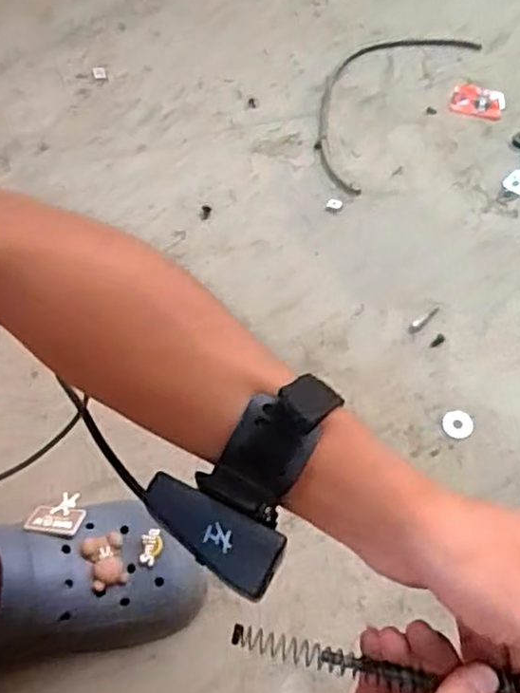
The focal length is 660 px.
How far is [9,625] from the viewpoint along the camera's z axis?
0.519 m

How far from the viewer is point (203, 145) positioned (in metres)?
0.842

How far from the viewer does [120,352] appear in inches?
11.86

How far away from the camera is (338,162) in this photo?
827 mm

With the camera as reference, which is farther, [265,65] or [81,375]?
[265,65]

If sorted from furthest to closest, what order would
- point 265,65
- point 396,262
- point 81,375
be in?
point 265,65
point 396,262
point 81,375

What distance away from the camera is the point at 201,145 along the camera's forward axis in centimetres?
84.4

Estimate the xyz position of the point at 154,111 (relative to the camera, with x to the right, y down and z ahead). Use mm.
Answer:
(-140, -310, 864)

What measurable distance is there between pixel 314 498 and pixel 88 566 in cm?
29.5

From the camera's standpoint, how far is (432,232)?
77.2 cm

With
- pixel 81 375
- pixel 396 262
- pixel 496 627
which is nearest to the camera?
pixel 496 627

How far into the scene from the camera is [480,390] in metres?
0.677

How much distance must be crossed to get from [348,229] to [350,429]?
0.500 m

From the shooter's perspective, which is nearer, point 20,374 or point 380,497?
point 380,497

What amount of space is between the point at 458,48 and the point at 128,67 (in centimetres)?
46.6

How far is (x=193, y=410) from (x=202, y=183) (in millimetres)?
564

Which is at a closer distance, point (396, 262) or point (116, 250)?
point (116, 250)

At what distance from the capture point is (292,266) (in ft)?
2.468

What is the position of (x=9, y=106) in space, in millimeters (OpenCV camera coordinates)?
(-351, -336, 920)

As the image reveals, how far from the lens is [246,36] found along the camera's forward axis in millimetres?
931

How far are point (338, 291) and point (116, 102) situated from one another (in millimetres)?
409

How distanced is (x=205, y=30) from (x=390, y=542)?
84.6 centimetres

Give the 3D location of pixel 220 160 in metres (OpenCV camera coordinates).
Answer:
(-0.050, -0.235, 0.831)
